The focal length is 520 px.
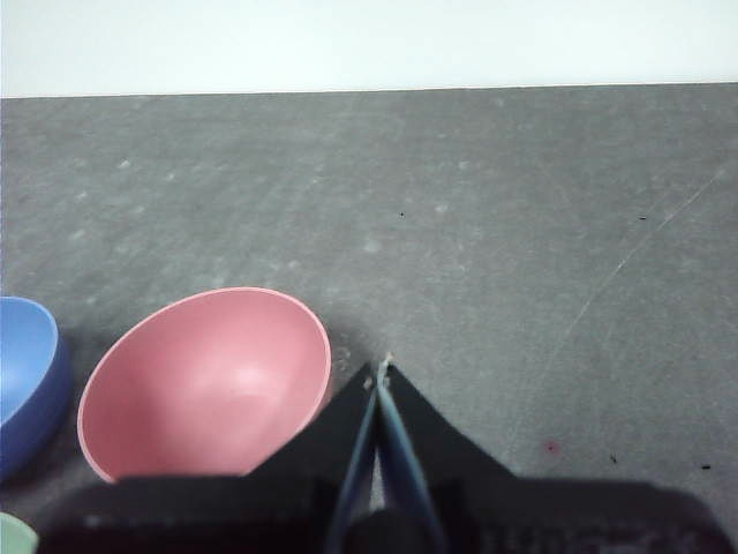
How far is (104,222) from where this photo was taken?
56.8 centimetres

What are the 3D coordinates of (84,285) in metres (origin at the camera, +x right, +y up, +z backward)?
(-0.277, -0.010, -0.494)

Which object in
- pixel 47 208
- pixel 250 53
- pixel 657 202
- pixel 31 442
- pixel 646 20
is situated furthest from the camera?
pixel 250 53

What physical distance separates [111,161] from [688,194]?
2.175ft

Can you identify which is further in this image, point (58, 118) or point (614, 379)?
point (58, 118)

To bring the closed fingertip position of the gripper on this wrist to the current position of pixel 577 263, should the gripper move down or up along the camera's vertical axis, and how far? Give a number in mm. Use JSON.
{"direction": "up", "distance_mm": 36}

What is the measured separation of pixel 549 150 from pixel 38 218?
577mm

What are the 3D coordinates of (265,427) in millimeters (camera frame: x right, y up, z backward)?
(-77, -105, -357)

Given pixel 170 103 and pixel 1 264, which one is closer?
pixel 1 264

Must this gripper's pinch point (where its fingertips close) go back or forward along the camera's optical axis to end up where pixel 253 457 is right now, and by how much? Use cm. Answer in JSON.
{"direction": "forward", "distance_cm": 21.0}

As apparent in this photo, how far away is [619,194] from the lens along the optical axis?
514 mm

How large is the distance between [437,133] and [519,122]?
0.101 meters

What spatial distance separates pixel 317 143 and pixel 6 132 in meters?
0.485

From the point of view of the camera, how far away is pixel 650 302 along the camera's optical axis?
0.411m

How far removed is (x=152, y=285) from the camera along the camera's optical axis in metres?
0.485

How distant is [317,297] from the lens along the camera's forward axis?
17.85 inches

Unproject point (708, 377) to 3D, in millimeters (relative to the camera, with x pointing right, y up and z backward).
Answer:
(226, -70, -357)

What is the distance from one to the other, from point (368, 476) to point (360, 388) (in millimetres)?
18

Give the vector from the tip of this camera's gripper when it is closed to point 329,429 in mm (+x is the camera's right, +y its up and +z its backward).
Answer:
(-9, -2, 40)

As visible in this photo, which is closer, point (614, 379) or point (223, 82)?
point (614, 379)

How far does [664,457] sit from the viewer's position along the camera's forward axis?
32.2cm

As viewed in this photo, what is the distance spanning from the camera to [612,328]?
39.6 centimetres

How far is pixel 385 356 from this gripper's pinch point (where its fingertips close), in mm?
268

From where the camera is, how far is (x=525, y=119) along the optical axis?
0.643 m

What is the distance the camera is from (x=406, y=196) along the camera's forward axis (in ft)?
1.801

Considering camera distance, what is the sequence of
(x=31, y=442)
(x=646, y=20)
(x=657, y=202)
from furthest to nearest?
(x=646, y=20), (x=657, y=202), (x=31, y=442)

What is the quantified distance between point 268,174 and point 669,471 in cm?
48.3
